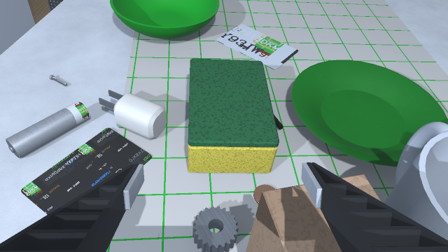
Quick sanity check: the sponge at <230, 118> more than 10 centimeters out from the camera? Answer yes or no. Yes.
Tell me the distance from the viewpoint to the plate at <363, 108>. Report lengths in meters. About 0.360 meters.
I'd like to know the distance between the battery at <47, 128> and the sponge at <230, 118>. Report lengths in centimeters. Approximately 15.1 centimeters.
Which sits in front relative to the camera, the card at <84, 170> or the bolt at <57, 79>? The card is closest.
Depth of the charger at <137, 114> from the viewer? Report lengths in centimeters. 29.7 centimeters or so.
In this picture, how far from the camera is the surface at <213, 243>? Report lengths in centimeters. 23.7 centimeters from the camera.
